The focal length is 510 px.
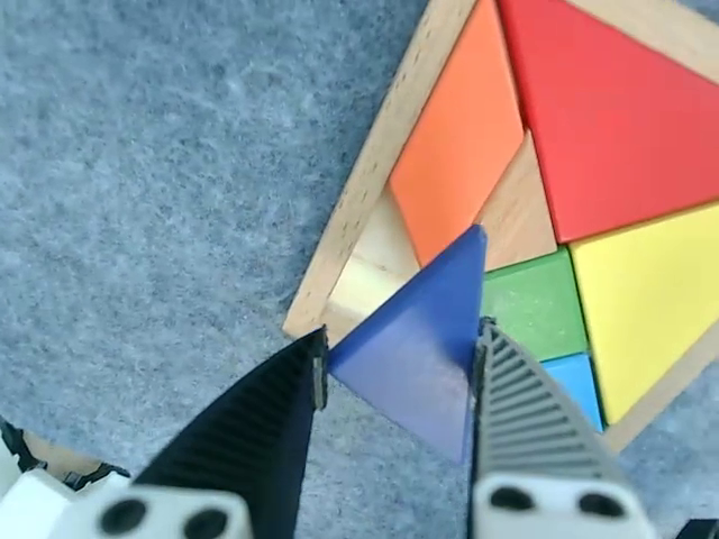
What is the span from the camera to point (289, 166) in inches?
5.68

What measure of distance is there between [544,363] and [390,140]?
8.3cm

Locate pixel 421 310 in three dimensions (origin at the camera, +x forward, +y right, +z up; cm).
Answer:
(11.7, 1.4, -0.9)

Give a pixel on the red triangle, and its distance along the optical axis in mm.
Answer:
(618, 112), 123 mm

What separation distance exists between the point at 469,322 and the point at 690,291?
0.072 meters

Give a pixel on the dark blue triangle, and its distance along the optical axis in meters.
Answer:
[421,303], 0.117 meters

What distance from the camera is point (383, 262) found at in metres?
0.153

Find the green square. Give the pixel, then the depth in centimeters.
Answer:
[528,309], 14.8 centimeters

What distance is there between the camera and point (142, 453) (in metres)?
0.196

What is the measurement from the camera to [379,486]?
198mm

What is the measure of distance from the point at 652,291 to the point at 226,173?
0.412ft

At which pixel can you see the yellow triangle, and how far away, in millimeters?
(640, 303), 146 millimeters

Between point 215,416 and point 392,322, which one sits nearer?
point 215,416

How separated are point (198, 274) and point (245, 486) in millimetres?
92

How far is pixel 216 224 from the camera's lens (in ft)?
0.503

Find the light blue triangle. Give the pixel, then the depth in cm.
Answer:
(579,382), 15.9 cm

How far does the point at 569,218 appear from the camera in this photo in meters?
0.135

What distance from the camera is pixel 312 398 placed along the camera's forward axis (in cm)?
11.6

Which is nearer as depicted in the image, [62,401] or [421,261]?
[421,261]

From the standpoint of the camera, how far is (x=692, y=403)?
17.2 cm

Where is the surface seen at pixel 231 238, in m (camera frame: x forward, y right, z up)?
(0.155, -0.039, 0.010)

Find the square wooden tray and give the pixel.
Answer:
[376, 168]

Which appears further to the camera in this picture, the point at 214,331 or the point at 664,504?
the point at 664,504
